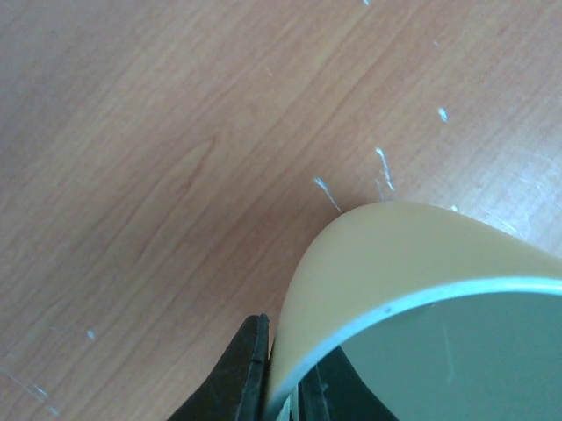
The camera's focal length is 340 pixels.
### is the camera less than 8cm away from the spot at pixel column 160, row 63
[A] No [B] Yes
A

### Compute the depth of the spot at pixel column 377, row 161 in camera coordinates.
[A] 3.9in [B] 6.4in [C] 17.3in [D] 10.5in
B

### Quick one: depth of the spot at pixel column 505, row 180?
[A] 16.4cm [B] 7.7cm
A

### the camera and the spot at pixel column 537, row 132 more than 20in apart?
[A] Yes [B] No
B

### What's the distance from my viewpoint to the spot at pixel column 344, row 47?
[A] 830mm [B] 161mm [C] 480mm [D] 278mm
B

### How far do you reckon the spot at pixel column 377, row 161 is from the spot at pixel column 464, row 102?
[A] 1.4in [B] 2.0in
B

